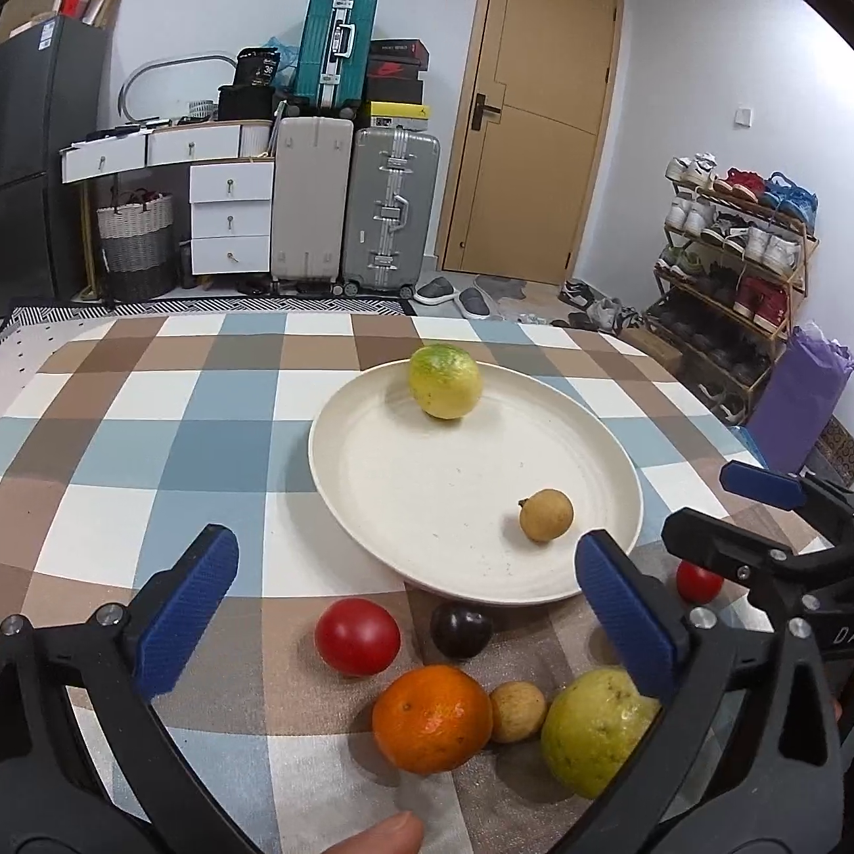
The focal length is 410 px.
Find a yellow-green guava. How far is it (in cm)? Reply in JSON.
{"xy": [594, 730], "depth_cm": 8.9}
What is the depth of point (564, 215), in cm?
209.1
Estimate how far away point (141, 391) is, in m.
0.26
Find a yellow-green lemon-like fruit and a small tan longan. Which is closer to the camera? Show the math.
Yellow-green lemon-like fruit: pixel (445, 382), depth ≈ 24.8 cm
Small tan longan: pixel (517, 711), depth ≈ 11.0 cm
Comparison: 11.0 < 24.8
Closer: small tan longan
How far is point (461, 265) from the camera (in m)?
2.19
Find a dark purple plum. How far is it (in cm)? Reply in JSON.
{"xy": [461, 631], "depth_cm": 14.0}
